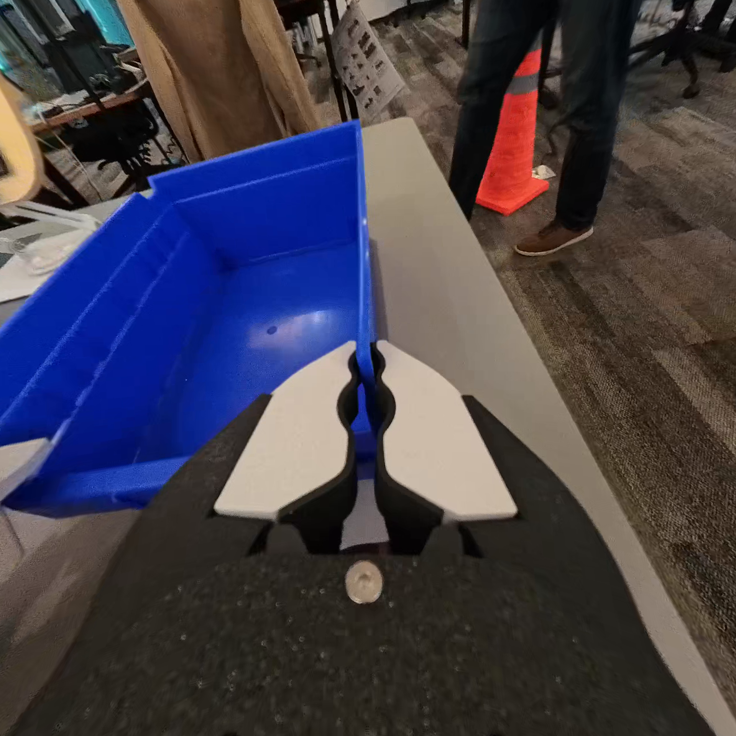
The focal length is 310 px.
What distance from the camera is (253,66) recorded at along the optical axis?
1307mm

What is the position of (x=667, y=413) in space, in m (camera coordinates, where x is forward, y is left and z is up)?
(0.857, -0.832, -0.127)

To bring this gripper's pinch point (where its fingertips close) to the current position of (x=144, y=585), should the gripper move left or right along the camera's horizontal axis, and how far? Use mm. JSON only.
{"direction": "left", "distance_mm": 37}

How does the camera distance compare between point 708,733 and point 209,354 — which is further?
point 209,354

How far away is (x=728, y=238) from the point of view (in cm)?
114.6

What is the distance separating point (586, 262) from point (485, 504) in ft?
4.951

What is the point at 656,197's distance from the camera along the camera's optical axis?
1349 mm

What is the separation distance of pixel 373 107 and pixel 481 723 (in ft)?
8.190

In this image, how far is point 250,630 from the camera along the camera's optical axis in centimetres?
4.4

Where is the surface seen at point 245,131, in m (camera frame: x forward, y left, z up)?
(1.470, 0.585, 1.125)

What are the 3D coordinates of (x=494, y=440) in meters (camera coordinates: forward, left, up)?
(0.080, -0.033, -0.019)

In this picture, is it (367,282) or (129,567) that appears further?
(367,282)

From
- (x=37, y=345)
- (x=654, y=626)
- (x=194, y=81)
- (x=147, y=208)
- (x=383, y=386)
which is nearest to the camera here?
(x=383, y=386)

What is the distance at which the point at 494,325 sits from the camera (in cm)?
24.1

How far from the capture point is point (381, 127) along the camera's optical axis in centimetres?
52.4

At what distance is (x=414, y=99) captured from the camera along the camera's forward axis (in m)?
2.643

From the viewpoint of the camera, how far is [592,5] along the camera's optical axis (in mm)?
809

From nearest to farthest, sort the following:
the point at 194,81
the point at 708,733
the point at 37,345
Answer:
the point at 708,733 < the point at 37,345 < the point at 194,81

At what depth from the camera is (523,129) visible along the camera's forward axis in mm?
1312

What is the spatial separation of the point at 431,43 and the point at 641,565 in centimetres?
509.4

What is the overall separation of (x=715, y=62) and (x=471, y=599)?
3.405 meters

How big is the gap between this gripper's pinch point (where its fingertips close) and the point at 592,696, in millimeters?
120

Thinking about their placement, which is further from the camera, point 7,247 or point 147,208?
point 7,247

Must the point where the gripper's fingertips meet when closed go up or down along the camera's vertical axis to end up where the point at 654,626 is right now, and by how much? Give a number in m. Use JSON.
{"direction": "down", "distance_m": 0.120}

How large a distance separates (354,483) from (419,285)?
9.34 inches

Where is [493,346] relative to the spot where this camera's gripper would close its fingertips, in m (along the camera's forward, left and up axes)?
(0.087, -0.095, 0.007)

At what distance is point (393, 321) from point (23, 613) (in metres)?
0.312
